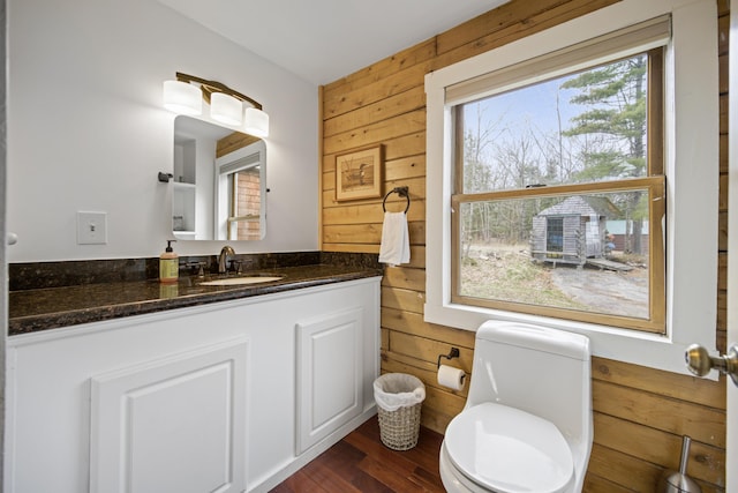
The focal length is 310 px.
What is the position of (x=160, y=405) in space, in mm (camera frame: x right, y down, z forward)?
(-692, 529, 1023)

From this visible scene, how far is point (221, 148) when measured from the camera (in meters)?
1.75

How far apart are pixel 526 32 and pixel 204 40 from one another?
165 cm

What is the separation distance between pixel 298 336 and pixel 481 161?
132 cm

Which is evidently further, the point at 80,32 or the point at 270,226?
the point at 270,226

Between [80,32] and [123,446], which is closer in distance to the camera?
[123,446]

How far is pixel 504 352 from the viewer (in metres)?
1.29

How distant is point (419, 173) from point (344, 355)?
3.64 ft

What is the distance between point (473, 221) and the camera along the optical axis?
1.69 m

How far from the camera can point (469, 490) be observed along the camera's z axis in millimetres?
893

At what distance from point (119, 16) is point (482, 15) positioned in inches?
67.4

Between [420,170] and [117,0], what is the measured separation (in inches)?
63.9

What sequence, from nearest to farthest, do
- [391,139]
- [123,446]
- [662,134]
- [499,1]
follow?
[123,446]
[662,134]
[499,1]
[391,139]

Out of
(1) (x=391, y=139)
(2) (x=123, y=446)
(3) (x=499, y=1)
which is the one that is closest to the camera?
(2) (x=123, y=446)

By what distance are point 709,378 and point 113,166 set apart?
2.46 meters

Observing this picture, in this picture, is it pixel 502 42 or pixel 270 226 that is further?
pixel 270 226

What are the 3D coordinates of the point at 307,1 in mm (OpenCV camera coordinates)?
(-296, -1173, 1478)

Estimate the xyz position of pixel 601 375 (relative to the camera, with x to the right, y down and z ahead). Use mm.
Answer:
(957, 532, 1269)

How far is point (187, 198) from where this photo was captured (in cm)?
162

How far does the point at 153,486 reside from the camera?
1016 millimetres

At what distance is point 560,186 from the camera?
1400 millimetres

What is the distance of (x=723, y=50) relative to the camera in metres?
1.03

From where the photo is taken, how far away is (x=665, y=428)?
1142 millimetres
